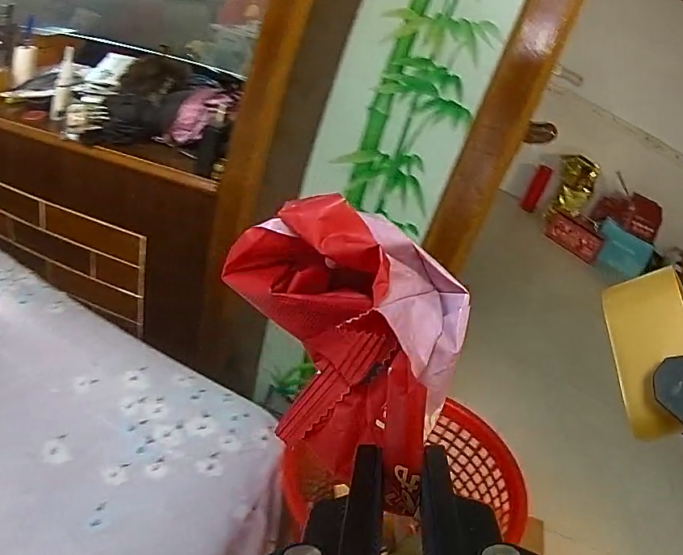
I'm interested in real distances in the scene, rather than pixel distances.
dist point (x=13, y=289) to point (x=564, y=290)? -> around 2846 millimetres
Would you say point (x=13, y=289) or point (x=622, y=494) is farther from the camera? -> point (x=622, y=494)
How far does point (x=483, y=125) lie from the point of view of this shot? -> around 446 millimetres
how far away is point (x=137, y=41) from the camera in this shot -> around 702 millimetres
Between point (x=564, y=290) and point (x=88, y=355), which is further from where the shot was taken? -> point (x=564, y=290)
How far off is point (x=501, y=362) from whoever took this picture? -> around 1961 millimetres
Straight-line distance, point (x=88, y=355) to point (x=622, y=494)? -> around 1772 millimetres
